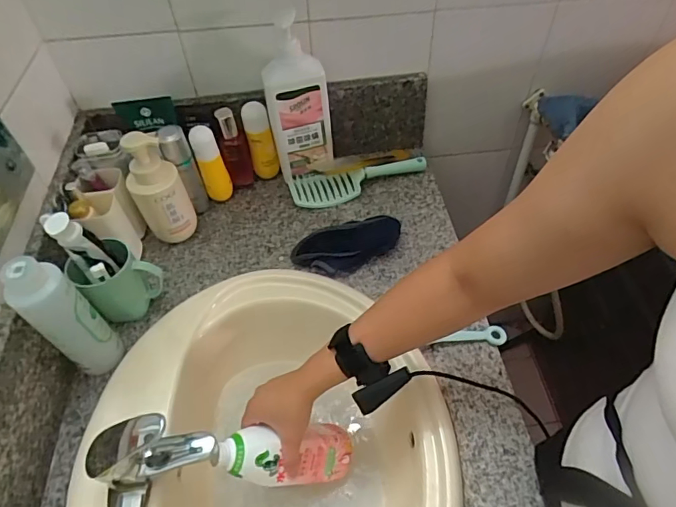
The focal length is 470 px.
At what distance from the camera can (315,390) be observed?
0.544m

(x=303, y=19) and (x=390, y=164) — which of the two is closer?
(x=303, y=19)

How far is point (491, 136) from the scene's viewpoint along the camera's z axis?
939 mm

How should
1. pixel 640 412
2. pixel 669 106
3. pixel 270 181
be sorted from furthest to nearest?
pixel 270 181 > pixel 640 412 > pixel 669 106

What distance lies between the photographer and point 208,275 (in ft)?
2.498

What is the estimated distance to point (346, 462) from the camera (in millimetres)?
631

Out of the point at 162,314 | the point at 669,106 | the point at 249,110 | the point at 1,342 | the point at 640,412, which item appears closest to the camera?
the point at 669,106

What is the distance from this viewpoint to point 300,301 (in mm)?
723

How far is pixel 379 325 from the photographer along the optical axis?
509 millimetres

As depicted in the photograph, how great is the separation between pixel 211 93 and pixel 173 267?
0.300 meters

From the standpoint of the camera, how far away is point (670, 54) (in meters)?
0.251

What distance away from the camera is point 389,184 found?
0.864 meters

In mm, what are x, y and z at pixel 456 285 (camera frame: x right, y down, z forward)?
(116, 31, 461)

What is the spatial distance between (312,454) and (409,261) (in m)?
0.321

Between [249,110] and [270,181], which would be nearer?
[249,110]

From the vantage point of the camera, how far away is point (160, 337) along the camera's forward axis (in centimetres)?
68.8

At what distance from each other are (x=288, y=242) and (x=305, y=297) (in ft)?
0.384

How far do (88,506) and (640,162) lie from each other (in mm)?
626

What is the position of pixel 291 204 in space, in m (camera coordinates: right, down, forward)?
(-0.083, -0.087, 0.843)

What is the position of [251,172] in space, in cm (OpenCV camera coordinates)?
(-15.6, -14.6, 85.4)

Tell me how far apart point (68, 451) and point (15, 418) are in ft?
0.308

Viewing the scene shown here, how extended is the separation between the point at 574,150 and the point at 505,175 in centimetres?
74.8

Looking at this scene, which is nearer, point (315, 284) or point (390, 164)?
point (315, 284)
